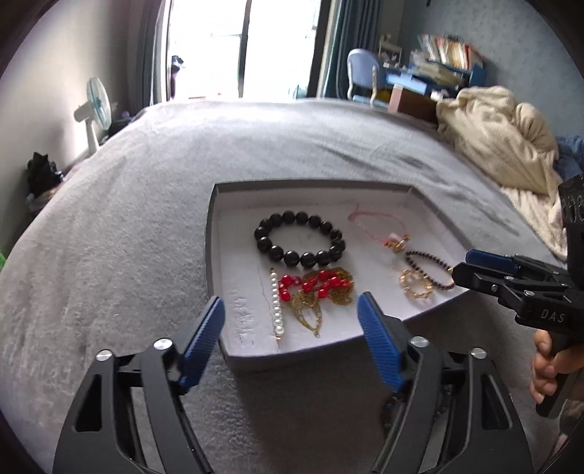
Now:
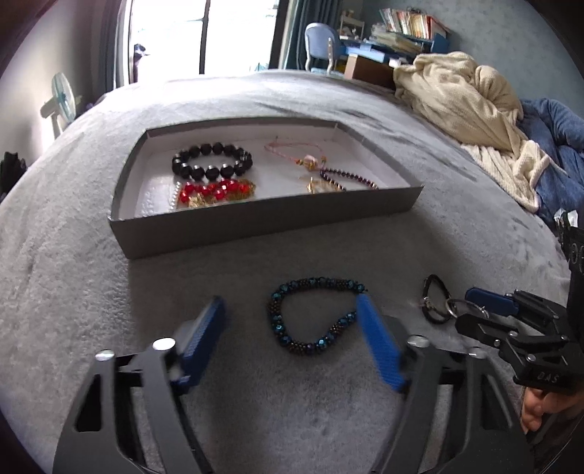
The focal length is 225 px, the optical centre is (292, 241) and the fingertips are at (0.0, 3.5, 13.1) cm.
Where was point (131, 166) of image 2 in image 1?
[210, 240]
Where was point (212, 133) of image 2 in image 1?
[292, 196]
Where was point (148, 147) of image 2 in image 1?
[218, 205]
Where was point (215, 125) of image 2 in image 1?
[295, 186]
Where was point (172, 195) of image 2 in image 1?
[267, 287]
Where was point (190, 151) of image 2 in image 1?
[272, 219]
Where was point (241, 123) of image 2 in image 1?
[322, 186]
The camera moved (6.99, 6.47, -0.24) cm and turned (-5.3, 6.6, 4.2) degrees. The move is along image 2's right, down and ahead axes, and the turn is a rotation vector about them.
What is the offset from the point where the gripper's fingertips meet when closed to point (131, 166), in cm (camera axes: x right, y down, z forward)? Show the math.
In image 1: (210, 240)
Lens distortion: too large to triangulate
Estimated depth ~ 17.1 cm
Right of the camera ~ -15.8 cm
Down from the camera ~ -7.4 cm
Offset = (right, down, depth) - fingertips = (-15.8, -7.4, 17.1) - (0.0, 3.5, 13.1) = (-15.8, -10.9, 4.0) cm
Would closing now pinch that exact spot? no
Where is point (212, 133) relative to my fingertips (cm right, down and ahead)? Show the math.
In image 1: (292, 196)
Lens distortion: too large to triangulate
Estimated depth ~ 26.0 cm
Right of the camera ~ -10.5 cm
Down from the camera ~ -14.2 cm
Offset = (right, down, depth) - fingertips = (-10.5, -14.2, 26.0) - (0.0, 3.5, 13.1) = (-10.5, -17.7, 12.9) cm
Would closing now pinch that exact spot? no
